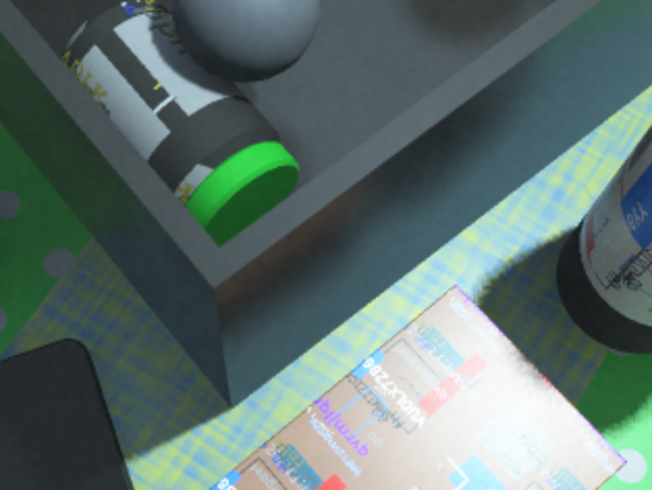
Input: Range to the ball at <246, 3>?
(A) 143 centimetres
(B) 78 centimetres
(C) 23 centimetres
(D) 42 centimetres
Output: (D)
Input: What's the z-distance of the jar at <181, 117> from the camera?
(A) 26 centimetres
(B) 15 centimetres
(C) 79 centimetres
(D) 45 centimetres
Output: (D)
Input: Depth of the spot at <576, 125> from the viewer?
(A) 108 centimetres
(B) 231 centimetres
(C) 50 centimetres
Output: (C)
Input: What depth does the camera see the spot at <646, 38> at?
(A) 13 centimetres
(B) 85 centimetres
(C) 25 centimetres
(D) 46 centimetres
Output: (D)
